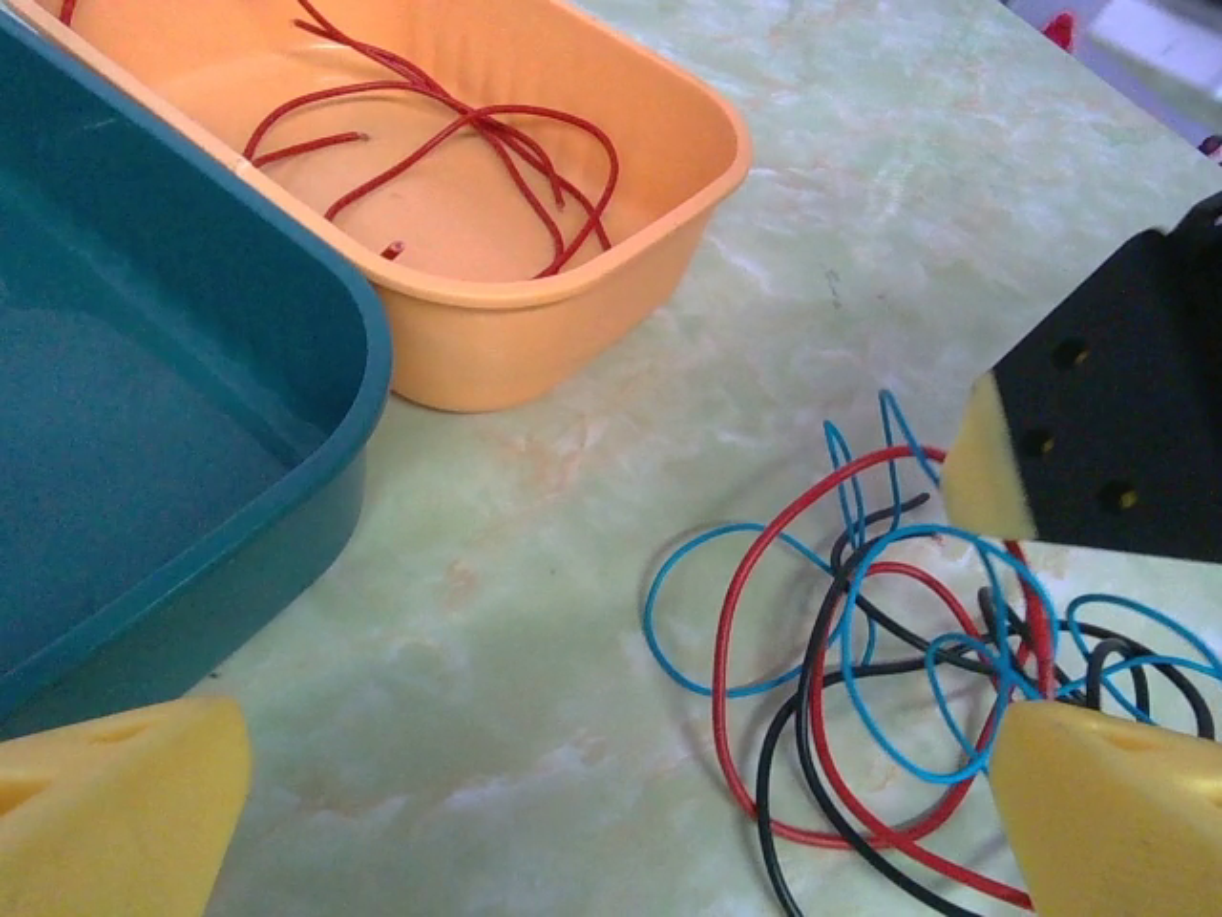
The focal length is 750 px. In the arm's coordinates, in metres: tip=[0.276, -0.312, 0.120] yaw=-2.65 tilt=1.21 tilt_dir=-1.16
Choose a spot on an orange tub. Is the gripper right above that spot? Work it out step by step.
Orange tub: at (489, 335)
Spot straight below the gripper: (526, 861)
Error right in the picture ≈ -0.027 m
Error up in the picture ≈ 0.117 m
Picture right, in the arm's axes = (cos(yaw), sin(yaw)) = (cos(-2.65), sin(-2.65)) = (-0.882, -0.472)
Picture up, in the arm's axes = (-sin(yaw), cos(yaw)) = (0.472, -0.882)
Move = error right * picture right + error up * picture up = -0.027 * (-0.882, -0.472) + 0.117 * (0.472, -0.882) = (0.079, -0.090) m
Target = tip + move = (0.276, -0.312) + (0.079, -0.090) = (0.355, -0.402) m
Length of the move = sqrt(0.079^2 + (-0.090)^2) = 0.120 m
Lined up (within 0.02 m)? 0.120 >= 0.02, so no
